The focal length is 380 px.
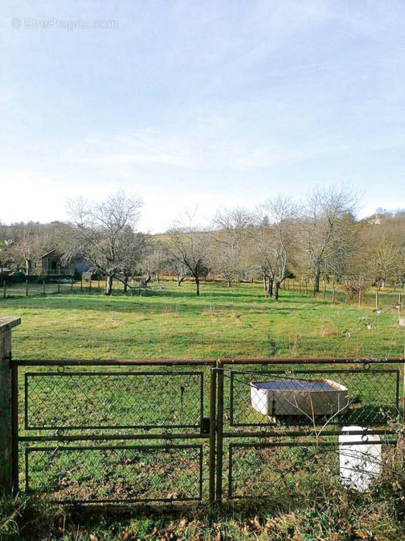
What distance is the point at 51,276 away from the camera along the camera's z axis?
3575cm

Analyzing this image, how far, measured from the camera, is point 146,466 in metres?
3.69

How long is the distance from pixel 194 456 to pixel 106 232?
24.8m

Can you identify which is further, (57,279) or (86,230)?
(57,279)

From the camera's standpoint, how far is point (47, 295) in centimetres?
2062

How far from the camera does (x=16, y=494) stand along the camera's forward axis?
8.99ft

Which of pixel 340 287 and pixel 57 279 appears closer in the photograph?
pixel 340 287

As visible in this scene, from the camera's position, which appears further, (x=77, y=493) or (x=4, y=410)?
(x=77, y=493)

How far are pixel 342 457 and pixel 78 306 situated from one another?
48.1ft

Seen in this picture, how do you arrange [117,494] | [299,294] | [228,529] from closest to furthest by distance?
[228,529] < [117,494] < [299,294]

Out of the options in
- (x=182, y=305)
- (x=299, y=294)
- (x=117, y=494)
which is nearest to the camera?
(x=117, y=494)

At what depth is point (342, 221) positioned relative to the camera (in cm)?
2984

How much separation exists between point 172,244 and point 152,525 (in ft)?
87.1

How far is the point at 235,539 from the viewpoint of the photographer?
2531mm

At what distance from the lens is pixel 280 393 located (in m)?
4.75

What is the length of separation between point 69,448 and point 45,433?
75.6 inches

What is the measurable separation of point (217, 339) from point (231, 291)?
1668 cm

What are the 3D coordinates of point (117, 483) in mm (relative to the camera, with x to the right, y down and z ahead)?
(-754, 1895, 3373)

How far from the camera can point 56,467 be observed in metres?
3.64

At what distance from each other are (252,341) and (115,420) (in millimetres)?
5358

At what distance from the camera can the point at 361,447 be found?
329 centimetres

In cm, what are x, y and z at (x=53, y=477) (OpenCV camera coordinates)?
(-136, 189, 346)

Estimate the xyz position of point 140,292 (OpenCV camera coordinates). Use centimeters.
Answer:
(-395, 139, 2398)
